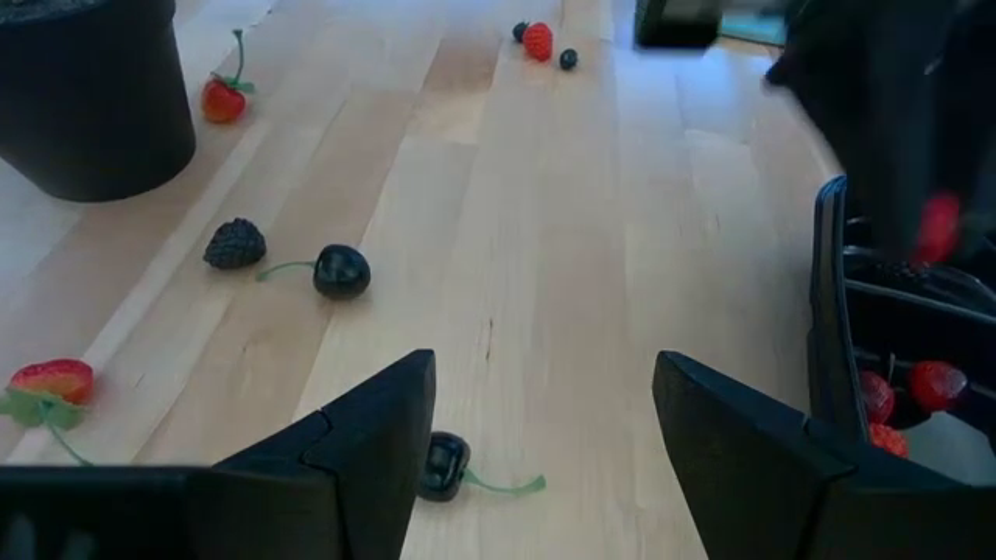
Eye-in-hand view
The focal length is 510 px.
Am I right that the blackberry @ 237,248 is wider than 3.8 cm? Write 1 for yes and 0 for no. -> 0
